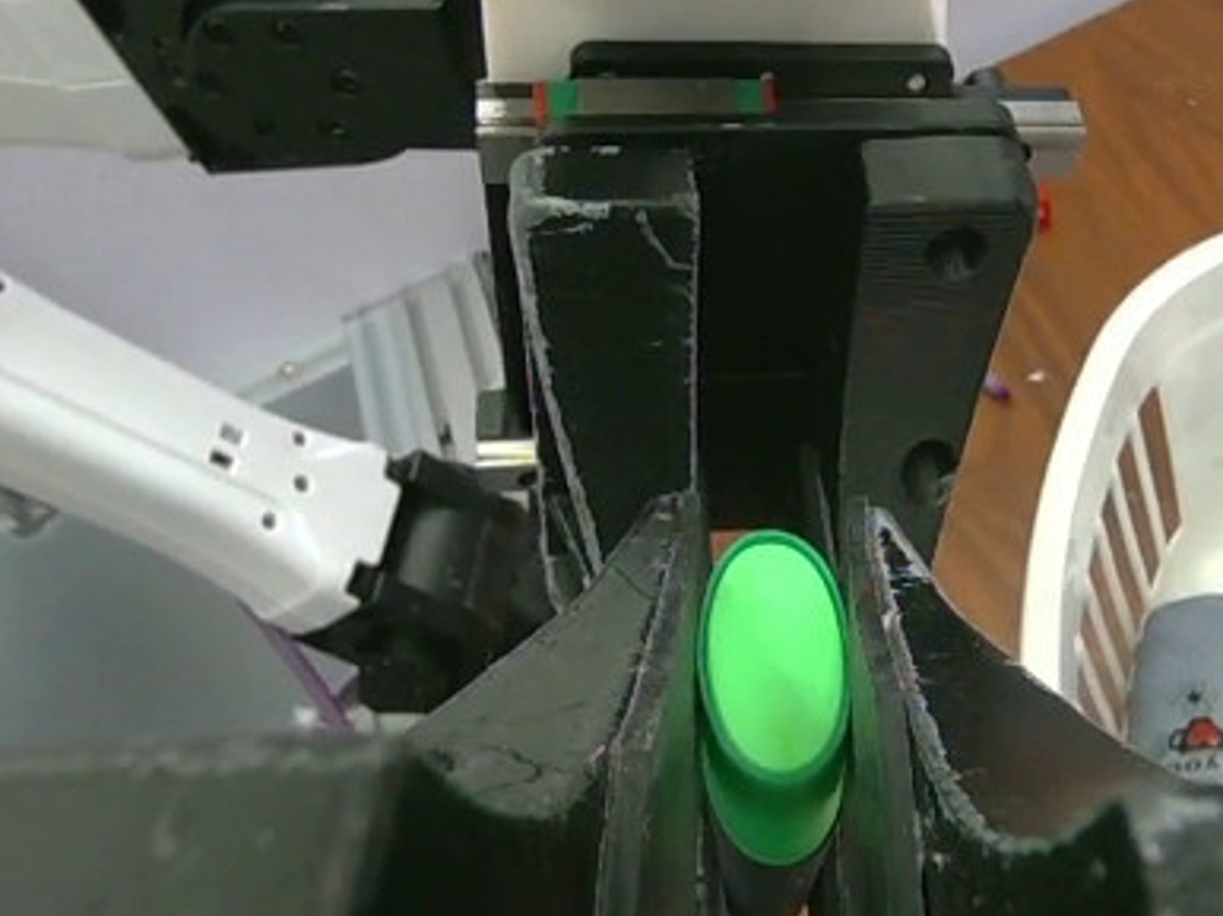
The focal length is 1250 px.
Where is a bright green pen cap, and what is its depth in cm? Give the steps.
Position in the image: (771, 638)
Opposite edges: (766, 533), (781, 862)
Size in the image = √((781 - 766)² + (862 - 533)²) = 329 px
True size ≈ 3.1 cm
Depth = focal length × true size / size in the image = 1250 × 3.1 / 329 = 11.8 cm
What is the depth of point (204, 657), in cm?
63.9
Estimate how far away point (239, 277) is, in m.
0.722
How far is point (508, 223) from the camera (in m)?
0.133
